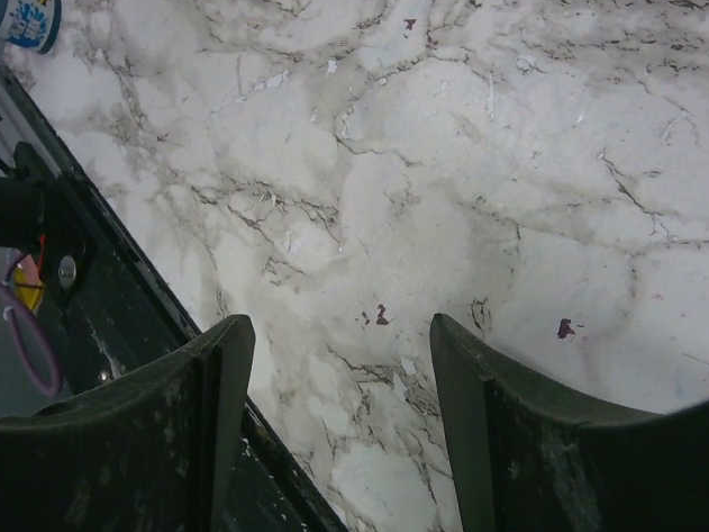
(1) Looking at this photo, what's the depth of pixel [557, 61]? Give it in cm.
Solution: Approx. 16.7 cm.
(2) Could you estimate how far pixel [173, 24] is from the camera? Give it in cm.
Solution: Approx. 31.8 cm.
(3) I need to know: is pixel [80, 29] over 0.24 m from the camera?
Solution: Yes.
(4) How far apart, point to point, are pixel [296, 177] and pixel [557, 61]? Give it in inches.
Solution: Approx. 5.4 in.
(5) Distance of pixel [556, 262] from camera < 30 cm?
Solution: Yes.
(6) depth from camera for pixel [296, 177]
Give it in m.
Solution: Approx. 0.241 m.
